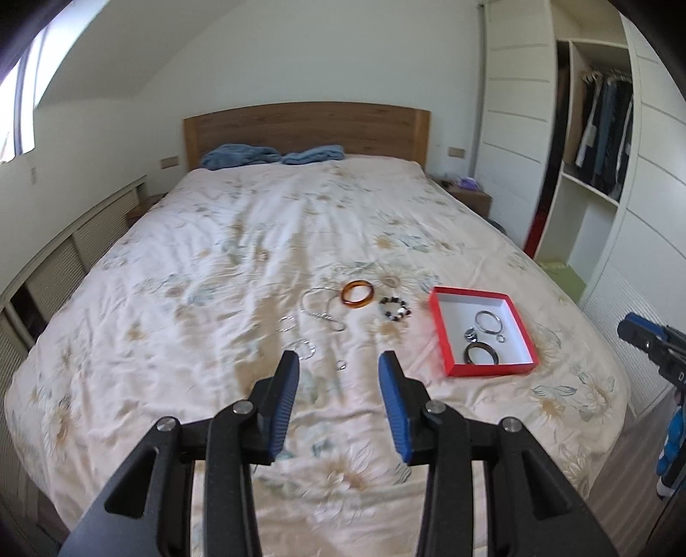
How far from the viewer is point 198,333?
17.76 inches

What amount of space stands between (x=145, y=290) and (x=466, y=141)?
2416mm

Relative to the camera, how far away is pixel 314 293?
58.3cm

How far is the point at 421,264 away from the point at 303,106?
5.094ft

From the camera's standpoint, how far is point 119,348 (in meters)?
0.40

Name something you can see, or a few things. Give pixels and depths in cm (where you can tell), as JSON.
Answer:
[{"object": "wooden headboard", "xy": [307, 128], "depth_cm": 161.4}, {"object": "black-and-white bead bracelet", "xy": [395, 309]}, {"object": "amber bangle", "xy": [356, 294]}, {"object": "silver bangle", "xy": [488, 321]}, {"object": "dark bangle", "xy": [481, 354]}, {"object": "red box", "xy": [441, 330], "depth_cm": 46.3}]

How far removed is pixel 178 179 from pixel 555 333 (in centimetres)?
242.9

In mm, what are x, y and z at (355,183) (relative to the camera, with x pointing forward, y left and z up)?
(1317, -81, 556)

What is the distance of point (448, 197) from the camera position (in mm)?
1295

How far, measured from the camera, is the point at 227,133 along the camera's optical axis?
1.54 metres

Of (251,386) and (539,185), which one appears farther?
(539,185)

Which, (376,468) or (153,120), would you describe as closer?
(376,468)

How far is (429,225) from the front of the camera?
2.980ft

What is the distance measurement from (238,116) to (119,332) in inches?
67.10

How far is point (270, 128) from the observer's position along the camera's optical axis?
1.57m

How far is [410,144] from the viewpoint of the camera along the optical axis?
1.76 m

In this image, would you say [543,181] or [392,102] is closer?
[543,181]

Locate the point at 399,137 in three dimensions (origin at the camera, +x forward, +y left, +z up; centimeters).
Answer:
(172.8, -45.1, 114.5)
